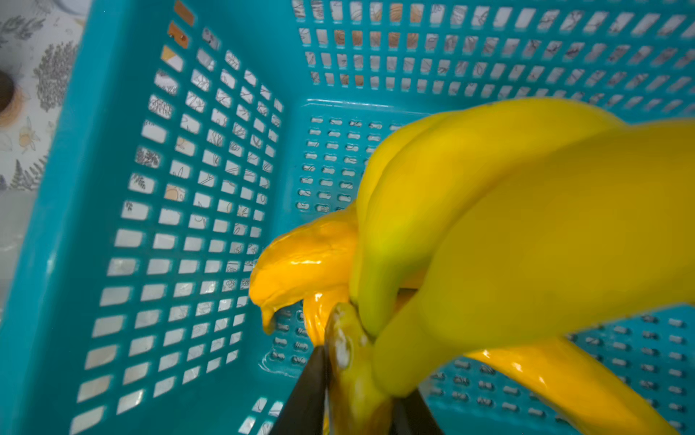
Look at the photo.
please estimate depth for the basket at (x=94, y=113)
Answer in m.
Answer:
0.087 m
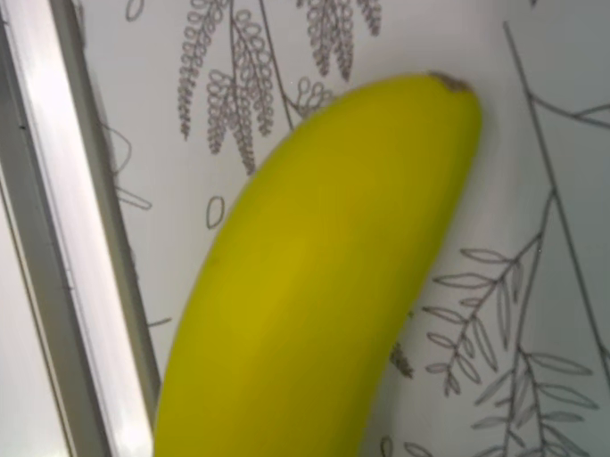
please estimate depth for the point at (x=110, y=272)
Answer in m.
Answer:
0.111 m
